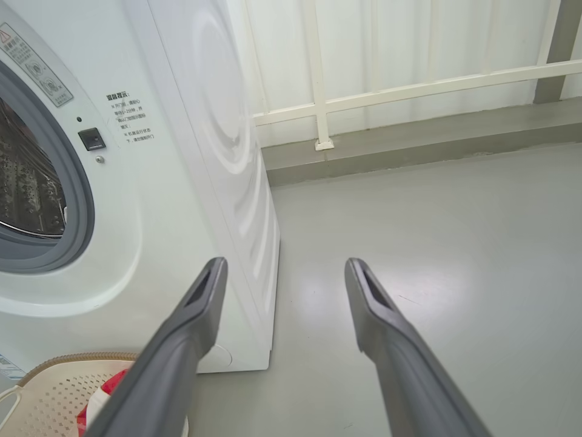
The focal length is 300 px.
> the depth at pixel (x=178, y=212)? [mm] Roughly is fine. Just the number.
326
> What's the distance from my viewpoint to the white railing near (x=433, y=85)? [mm] Roughly is fine. Just the number.
1038
> dist pixel (x=178, y=212) to pixel (x=465, y=170)? [mm] Roughly is fine. Just the number.
943
> Let me know the depth of pixel (x=534, y=107). [mm] Roughly is fine. Just the number.
1111
> Would you say pixel (x=536, y=94) sits under 2200 mm away from the camera?
yes
> Which is farther away in this picture, the white washing machine near (x=174, y=199) or the cream basket near (x=46, y=388)?
cream basket
> How far into the scene is pixel (x=508, y=346), counting from the camera? [mm] Roughly is fine. Just the number.
502
> Could you estimate how much farther pixel (x=382, y=143) is from the camera than pixel (x=381, y=322)? [mm] Roughly is fine. Just the number.
1027
